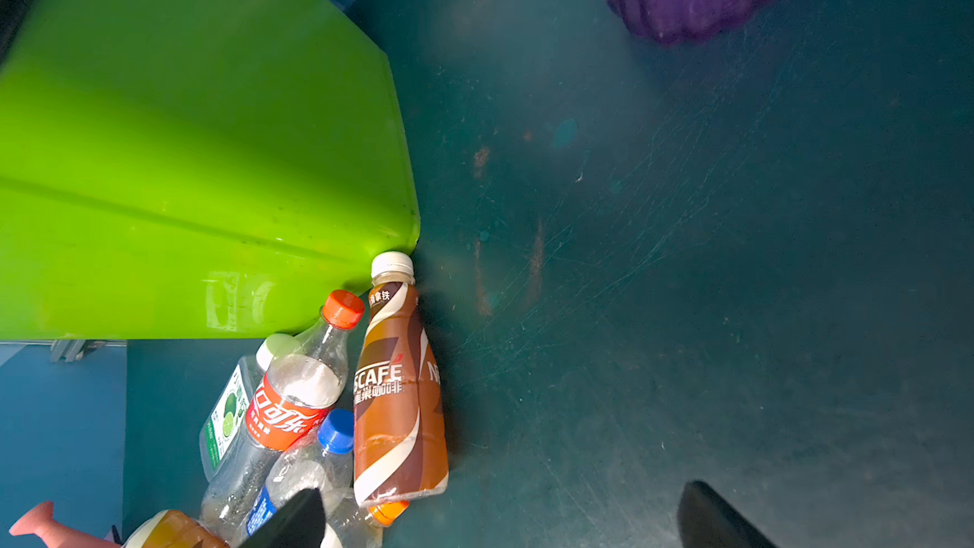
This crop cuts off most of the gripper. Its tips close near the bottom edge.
State the lateral offset of the brown Nescafe bottle at (399, 449) with respect to the gripper tips.
Left 5.2 cm
What is the distance between the camera and the brown Nescafe bottle at (399, 449)?
Around 22.4 cm
